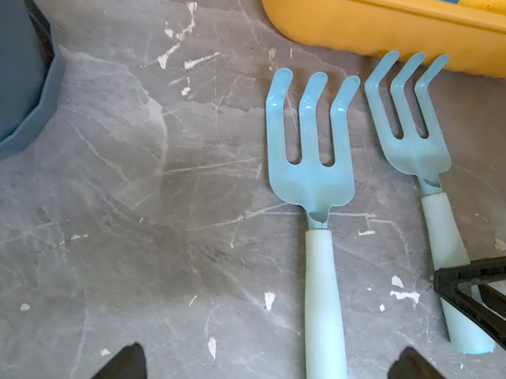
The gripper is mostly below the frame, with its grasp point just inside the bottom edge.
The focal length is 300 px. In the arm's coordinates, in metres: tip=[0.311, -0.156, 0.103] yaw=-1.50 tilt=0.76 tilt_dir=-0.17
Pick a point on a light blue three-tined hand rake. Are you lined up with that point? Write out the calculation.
Light blue three-tined hand rake: at (315, 186)
Going straight down, the gripper lands at: (230, 323)
Offset right in the picture ≈ 0.056 m
Offset up in the picture ≈ 0.084 m
Picture right, in the arm's axes = (cos(yaw), sin(yaw)) = (cos(-1.50), sin(-1.50)) = (0.071, -0.997)
Picture up, in the arm's axes = (-sin(yaw), cos(yaw)) = (0.997, 0.071)
Move = offset right * picture right + offset up * picture up = 0.056 * (0.071, -0.997) + 0.084 * (0.997, 0.071) = (0.088, -0.050) m
Target = tip + move = (0.311, -0.156) + (0.088, -0.050) = (0.399, -0.206) m
Length of the move = sqrt(0.088^2 + (-0.050)^2) = 0.101 m
Lined up (within 0.02 m)? 0.101 >= 0.02, so no
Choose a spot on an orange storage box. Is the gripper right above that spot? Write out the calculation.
Orange storage box: at (327, 11)
Going straight down, the gripper lands at: (230, 323)
Offset right in the picture ≈ 0.052 m
Offset up in the picture ≈ 0.181 m
Picture right, in the arm's axes = (cos(yaw), sin(yaw)) = (cos(-1.50), sin(-1.50)) = (0.071, -0.997)
Picture up, in the arm's axes = (-sin(yaw), cos(yaw)) = (0.997, 0.071)
Move = offset right * picture right + offset up * picture up = 0.052 * (0.071, -0.997) + 0.181 * (0.997, 0.071) = (0.184, -0.039) m
Target = tip + move = (0.311, -0.156) + (0.184, -0.039) = (0.495, -0.195) m
Length of the move = sqrt(0.184^2 + (-0.039)^2) = 0.188 m
Lined up (within 0.02 m)? 0.188 >= 0.02, so no
